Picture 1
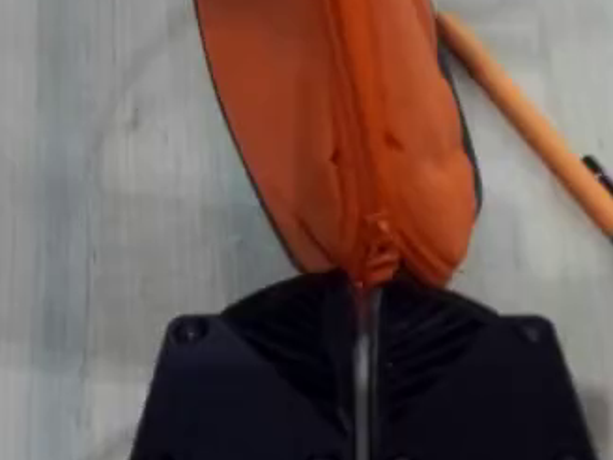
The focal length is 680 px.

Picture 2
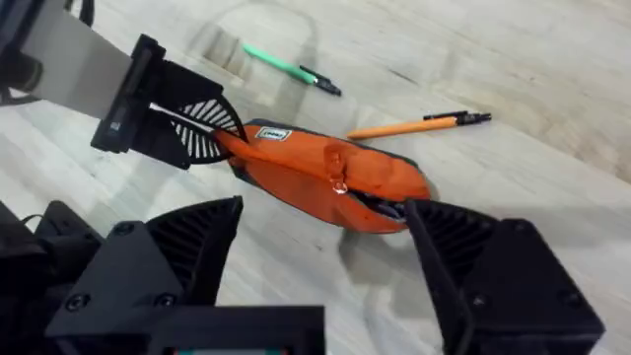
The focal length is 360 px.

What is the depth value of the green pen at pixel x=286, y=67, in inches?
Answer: roughly 17.0 inches
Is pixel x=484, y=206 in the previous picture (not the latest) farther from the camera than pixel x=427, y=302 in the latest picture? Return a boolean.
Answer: false
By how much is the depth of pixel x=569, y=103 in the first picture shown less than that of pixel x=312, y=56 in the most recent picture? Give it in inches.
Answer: 6.2 inches
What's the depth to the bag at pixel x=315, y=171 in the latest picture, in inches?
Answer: roughly 12.3 inches
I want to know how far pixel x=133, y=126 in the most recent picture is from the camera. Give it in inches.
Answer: roughly 11.8 inches
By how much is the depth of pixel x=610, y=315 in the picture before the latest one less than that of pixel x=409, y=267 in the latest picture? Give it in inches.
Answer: 4.2 inches
